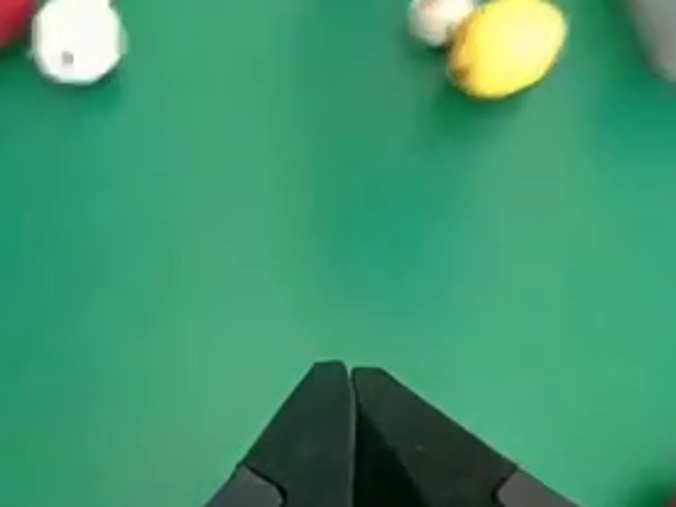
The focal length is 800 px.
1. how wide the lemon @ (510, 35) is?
approximately 66 mm
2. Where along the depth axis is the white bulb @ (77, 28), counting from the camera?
approximately 391 mm
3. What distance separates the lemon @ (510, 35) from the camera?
approximately 409 mm
